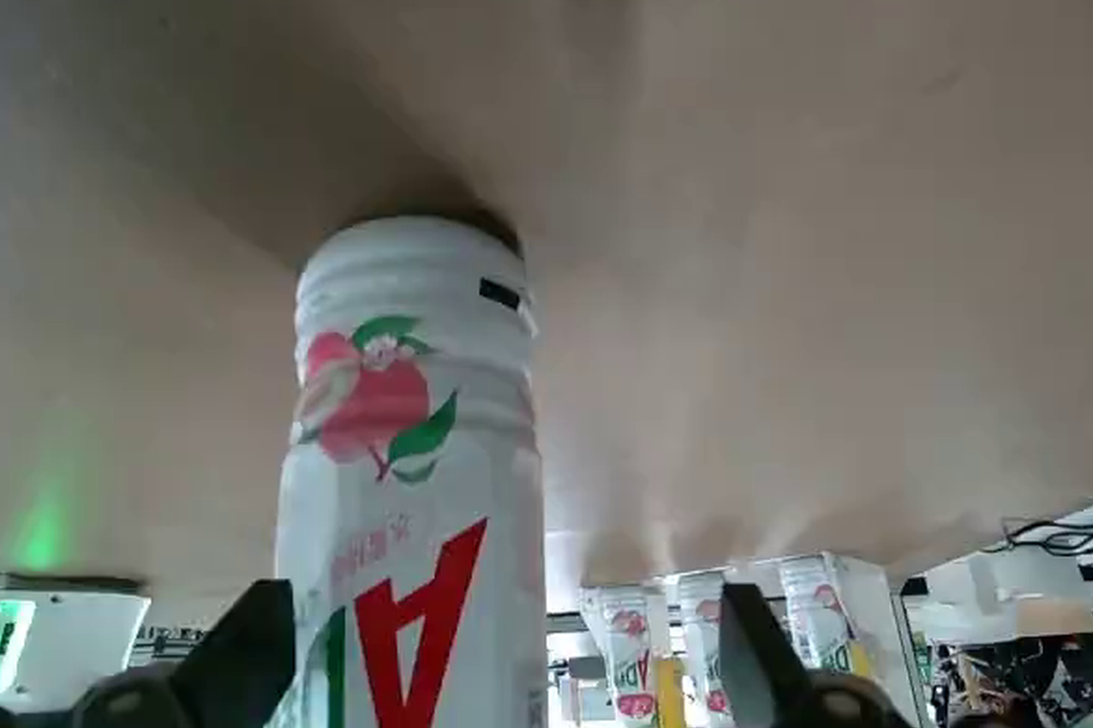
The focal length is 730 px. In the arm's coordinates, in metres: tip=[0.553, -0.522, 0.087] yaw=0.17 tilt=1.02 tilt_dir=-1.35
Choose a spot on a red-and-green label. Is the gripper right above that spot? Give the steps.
Red-and-green label: at (409, 551)
Spot straight below the gripper: (511, 592)
Error right in the picture ≈ -0.020 m
Error up in the picture ≈ 0.009 m
Picture right, in the arm's axes = (cos(yaw), sin(yaw)) = (cos(0.17), sin(0.17)) = (0.986, 0.169)
Picture up, in the arm's axes = (-sin(yaw), cos(yaw)) = (-0.169, 0.986)
Move = error right · picture right + error up · picture up = -0.020 · (0.986, 0.169) + 0.009 · (-0.169, 0.986) = (-0.021, 0.005) m
Goal = tip + move = (0.553, -0.522) + (-0.021, 0.005) = (0.532, -0.517) m
Length of the move = √((-0.021)² + 0.005²) = 0.022 m
Lined up (within 0.02 m)? 0.022 ≥ 0.02, so no
